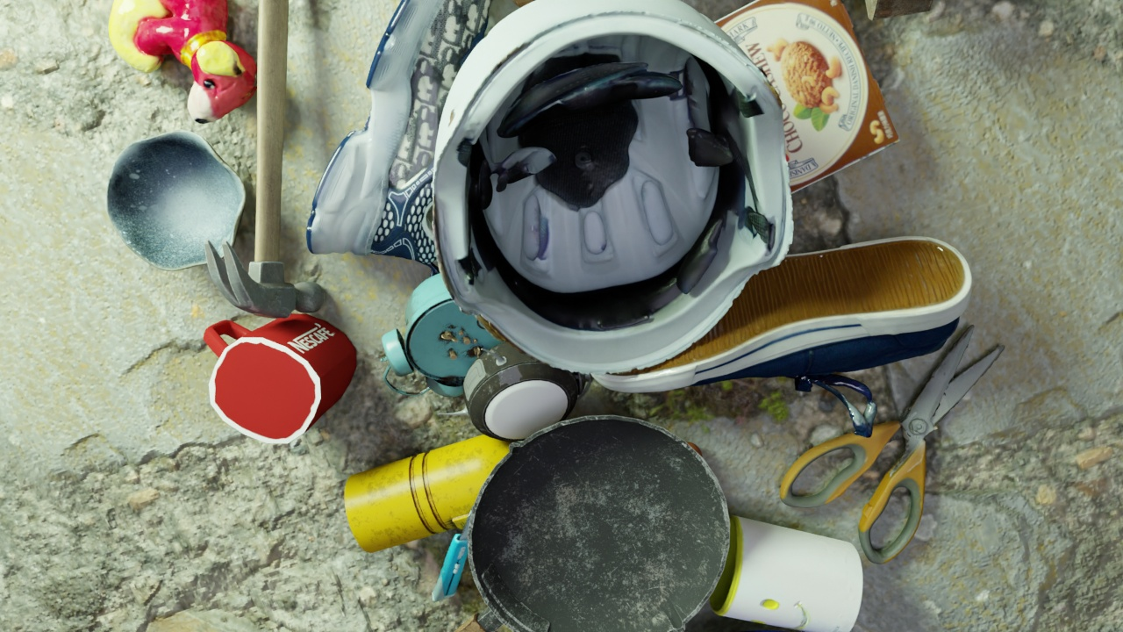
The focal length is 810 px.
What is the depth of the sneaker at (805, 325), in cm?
65.1
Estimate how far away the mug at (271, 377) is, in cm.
65.5
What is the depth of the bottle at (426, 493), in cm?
68.4
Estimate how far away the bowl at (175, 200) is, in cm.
65.3
